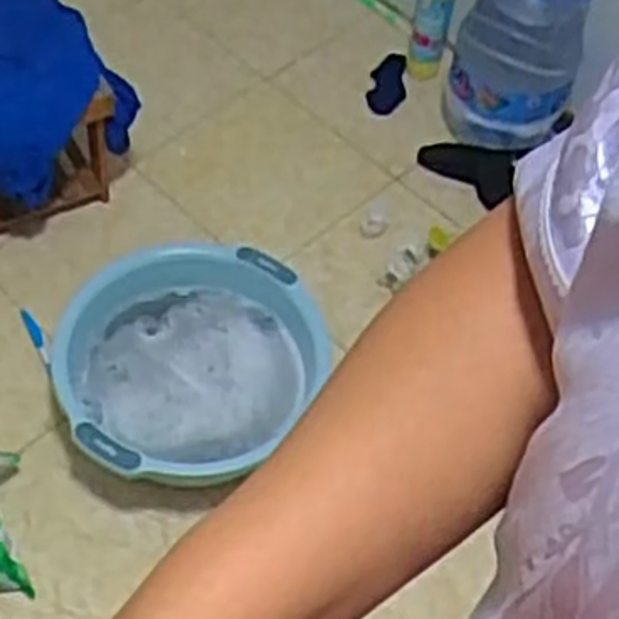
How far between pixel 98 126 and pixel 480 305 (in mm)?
1416

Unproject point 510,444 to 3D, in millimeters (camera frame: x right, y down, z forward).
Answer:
(67, 45, 383)

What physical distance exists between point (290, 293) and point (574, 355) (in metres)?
1.29

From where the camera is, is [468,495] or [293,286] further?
[293,286]

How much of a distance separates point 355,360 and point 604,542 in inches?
5.05

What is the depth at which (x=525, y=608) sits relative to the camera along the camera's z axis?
320mm

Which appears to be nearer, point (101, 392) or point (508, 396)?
point (508, 396)

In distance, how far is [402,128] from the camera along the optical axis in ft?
6.45

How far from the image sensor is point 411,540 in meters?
0.38

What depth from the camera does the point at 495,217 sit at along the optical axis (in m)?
0.41

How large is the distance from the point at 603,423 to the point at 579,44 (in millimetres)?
1548

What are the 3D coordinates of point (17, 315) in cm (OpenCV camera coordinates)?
(-45.6, 0.9, 175.3)

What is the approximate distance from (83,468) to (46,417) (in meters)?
0.10

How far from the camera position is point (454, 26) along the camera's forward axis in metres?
1.87

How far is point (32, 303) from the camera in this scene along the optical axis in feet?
5.86

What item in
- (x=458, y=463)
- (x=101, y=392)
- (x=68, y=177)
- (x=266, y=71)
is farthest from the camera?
(x=266, y=71)

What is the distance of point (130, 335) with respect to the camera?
5.394 feet

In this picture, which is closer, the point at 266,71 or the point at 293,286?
the point at 293,286

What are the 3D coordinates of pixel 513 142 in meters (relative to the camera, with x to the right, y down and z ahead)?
(0.335, -0.275, 1.887)

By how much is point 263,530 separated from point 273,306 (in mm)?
1284

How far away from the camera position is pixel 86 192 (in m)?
1.89

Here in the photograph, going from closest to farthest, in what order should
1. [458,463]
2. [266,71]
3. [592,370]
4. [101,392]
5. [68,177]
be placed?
[592,370] < [458,463] < [101,392] < [68,177] < [266,71]

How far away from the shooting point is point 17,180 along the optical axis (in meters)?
1.71
